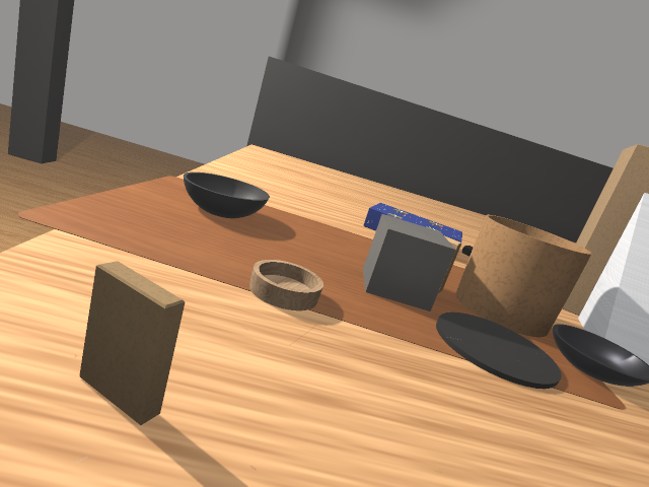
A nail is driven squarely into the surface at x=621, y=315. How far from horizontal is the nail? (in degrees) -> 35 degrees
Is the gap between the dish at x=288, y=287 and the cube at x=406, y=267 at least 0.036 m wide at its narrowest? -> Yes
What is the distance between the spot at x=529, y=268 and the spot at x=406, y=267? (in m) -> 0.109 m
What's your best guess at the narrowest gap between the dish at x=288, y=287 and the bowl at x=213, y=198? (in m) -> 0.114 m
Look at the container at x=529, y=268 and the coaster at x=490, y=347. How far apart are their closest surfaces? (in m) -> 0.007 m
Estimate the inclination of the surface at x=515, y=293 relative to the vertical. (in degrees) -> 2 degrees
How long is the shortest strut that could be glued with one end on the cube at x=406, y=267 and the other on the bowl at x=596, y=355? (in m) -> 0.100 m
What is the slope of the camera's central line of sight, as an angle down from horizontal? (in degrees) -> 16 degrees
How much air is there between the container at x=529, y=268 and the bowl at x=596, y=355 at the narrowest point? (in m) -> 0.008 m
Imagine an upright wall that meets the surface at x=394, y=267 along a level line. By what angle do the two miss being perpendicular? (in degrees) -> 90 degrees
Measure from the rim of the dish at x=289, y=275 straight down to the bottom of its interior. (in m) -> 0.011 m
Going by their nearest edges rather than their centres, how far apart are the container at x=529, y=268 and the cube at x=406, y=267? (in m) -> 0.039 m
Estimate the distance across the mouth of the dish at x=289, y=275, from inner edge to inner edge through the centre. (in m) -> 0.045 m
